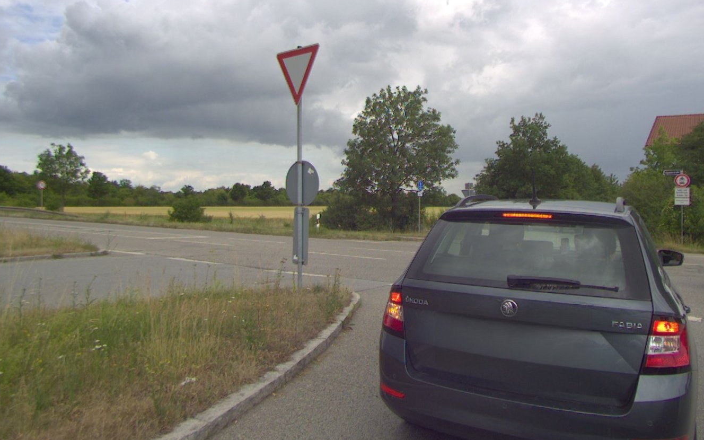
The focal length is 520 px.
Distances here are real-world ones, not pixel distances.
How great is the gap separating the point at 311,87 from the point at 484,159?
1534 inches

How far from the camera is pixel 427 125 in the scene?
108 ft

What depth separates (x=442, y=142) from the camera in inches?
1237

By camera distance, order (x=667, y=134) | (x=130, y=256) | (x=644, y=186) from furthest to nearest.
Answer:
1. (x=667, y=134)
2. (x=644, y=186)
3. (x=130, y=256)

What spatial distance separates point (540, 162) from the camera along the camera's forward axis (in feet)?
133

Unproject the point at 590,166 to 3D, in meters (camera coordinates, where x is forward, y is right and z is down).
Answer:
(69.78, 32.38, -6.97)

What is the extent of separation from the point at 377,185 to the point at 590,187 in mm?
42804

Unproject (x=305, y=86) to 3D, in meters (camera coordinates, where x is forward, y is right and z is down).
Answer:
(6.76, -0.60, -1.69)

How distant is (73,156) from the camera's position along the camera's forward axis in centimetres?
4885

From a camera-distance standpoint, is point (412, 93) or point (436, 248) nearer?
point (436, 248)

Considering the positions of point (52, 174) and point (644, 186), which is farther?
point (52, 174)

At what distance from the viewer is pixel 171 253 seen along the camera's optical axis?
12.7m

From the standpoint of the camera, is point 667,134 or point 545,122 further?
point 545,122

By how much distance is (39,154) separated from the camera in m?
47.4

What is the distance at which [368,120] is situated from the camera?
30.8 metres

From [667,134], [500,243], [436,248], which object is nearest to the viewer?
[436,248]

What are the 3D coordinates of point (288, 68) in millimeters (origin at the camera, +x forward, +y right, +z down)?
(7032, -865, -1981)

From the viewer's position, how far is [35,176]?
3964cm

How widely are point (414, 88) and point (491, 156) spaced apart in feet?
49.1

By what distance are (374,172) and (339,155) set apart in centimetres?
249

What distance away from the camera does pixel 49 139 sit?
49.2m

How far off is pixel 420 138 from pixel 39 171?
121 feet

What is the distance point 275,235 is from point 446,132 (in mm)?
14356
